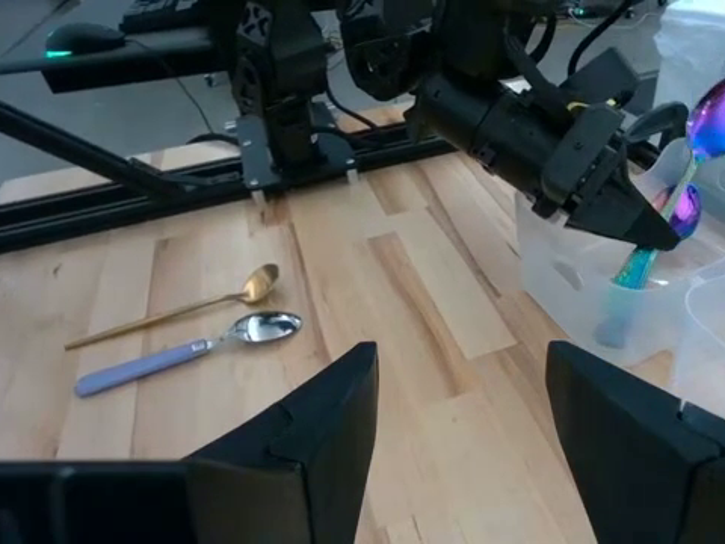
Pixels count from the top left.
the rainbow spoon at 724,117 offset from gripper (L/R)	right by 18.4 cm
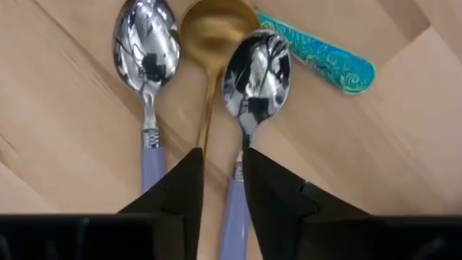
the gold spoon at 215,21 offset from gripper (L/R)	left by 0.4 cm
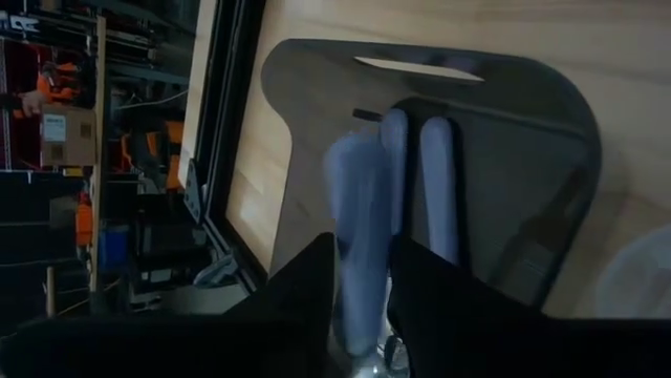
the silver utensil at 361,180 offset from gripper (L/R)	left by 0.3 cm
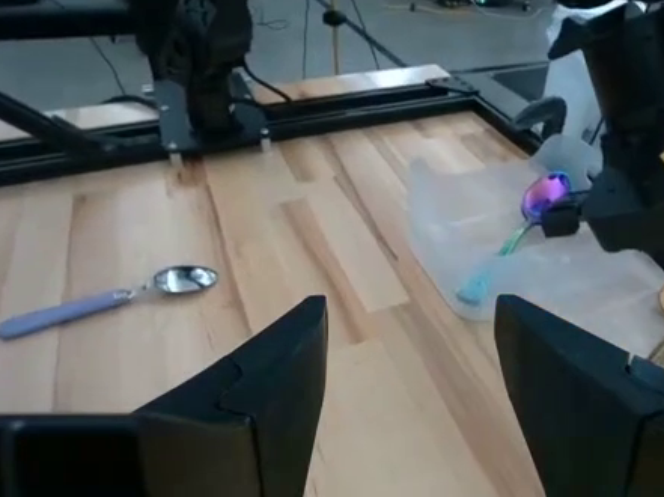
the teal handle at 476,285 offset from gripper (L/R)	right by 8.0 cm
